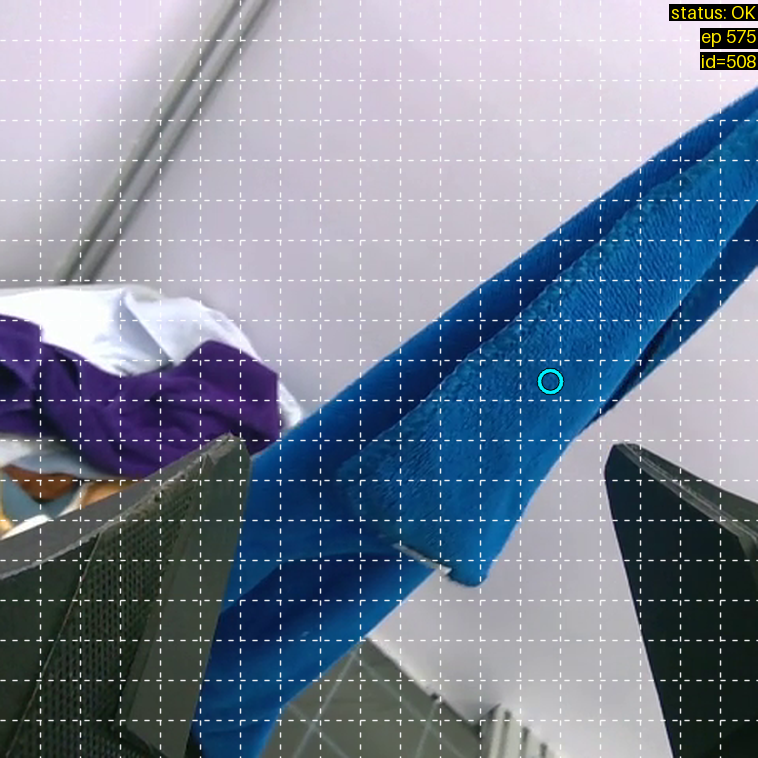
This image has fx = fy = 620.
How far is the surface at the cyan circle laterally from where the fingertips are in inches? Something like 1.2 in to the right.
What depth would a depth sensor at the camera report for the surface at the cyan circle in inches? Somewhere near 6.0 in.
